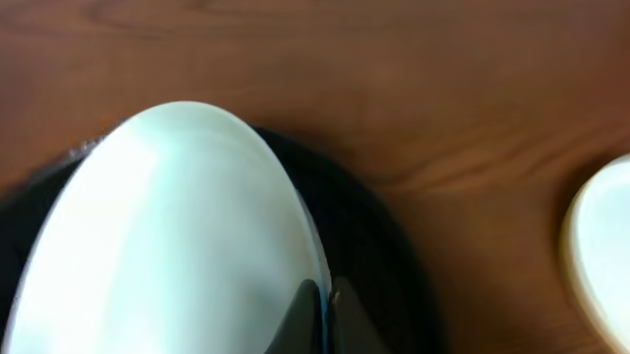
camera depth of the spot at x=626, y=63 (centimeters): 41
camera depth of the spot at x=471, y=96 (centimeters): 37
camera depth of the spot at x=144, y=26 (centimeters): 37
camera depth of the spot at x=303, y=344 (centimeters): 6
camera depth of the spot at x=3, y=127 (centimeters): 31
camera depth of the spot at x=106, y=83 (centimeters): 34
